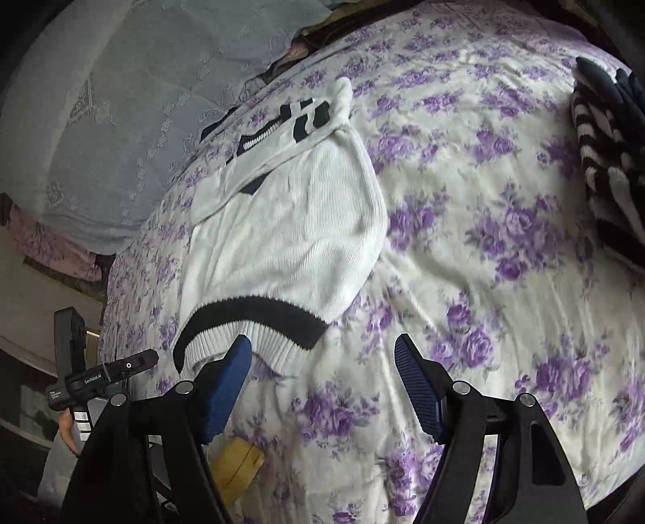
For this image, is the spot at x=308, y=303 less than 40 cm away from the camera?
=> Yes
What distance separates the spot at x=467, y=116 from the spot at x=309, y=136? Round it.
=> 21 cm
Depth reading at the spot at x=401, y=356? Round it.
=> 10 cm
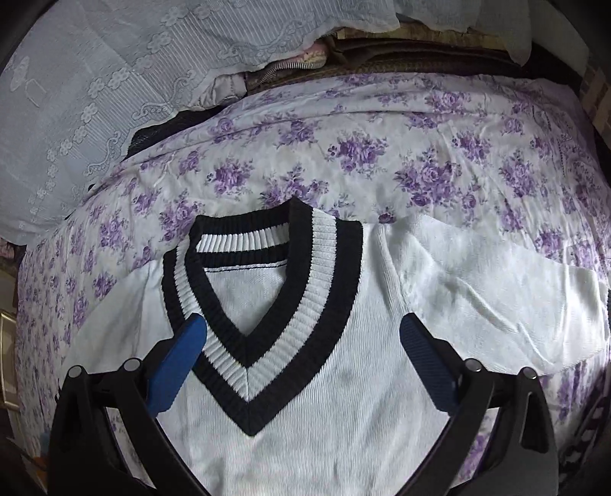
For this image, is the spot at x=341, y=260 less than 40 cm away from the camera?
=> Yes
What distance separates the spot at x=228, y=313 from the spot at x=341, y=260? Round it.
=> 12 cm
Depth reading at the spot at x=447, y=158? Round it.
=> 22 cm
